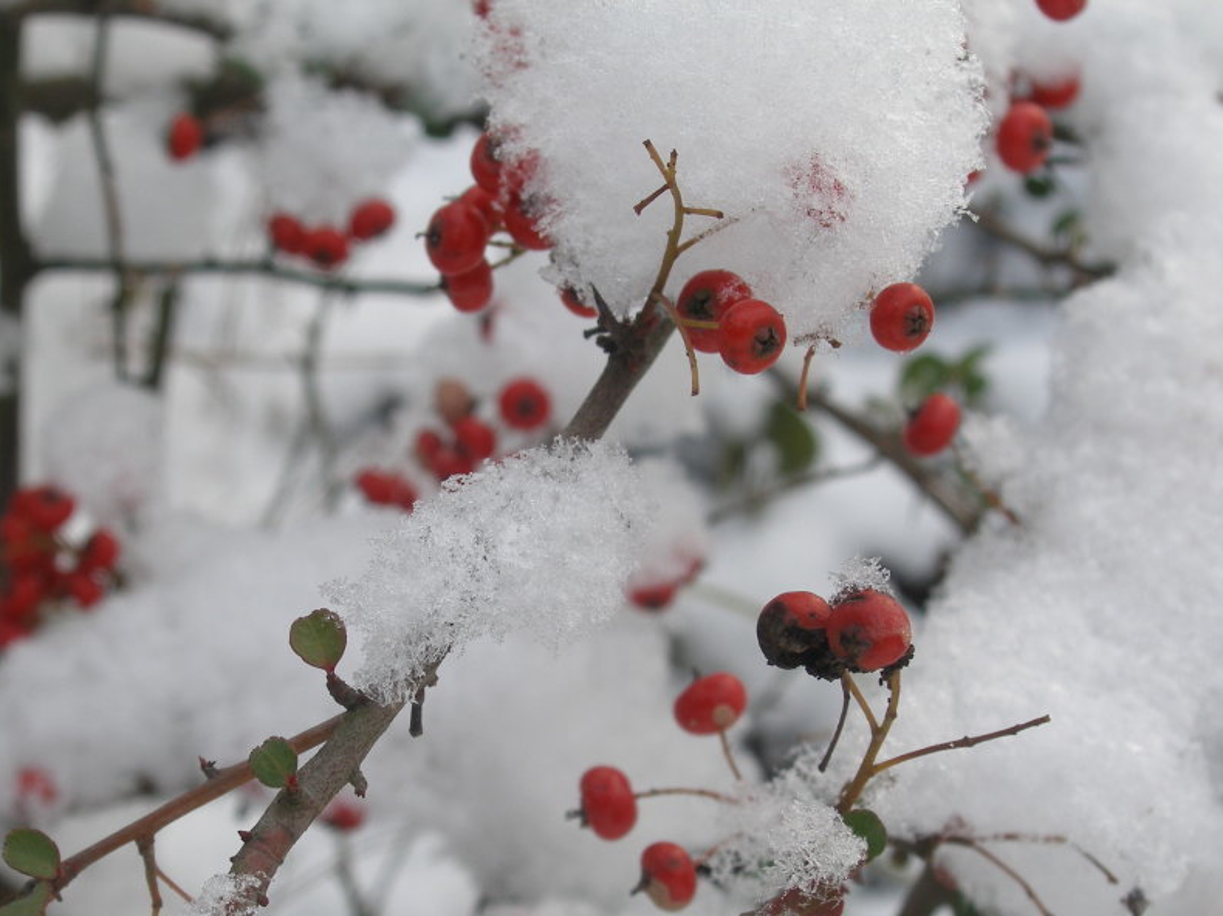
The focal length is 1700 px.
Is the berry stem near 960,743 more remote from the camera than the cluster of red berries near 459,438? (yes/no)
no

Let me know the depth of point 531,523. Answer in a sentence.
Point 531,523 sits 15.5 centimetres from the camera.

point 924,67 vs point 579,726, which is further away
Answer in a sentence.
Between point 579,726 and point 924,67, the one that lies farther from the camera is point 579,726.

In the actual world, the berry stem near 960,743 is how far from the cluster of red berries near 459,438? Answer in a sentence.
The real-world distance between the berry stem near 960,743 and the cluster of red berries near 459,438 is approximately 11.5 centimetres.

Can you tell how far point 1147,726 is from the camera? Answer in a sentence.
The depth of point 1147,726 is 19.1 centimetres.

Distance of point 531,523 relative to point 924,67? Answer in a sentence.
Between point 924,67 and point 531,523, the distance is 5.5 centimetres.

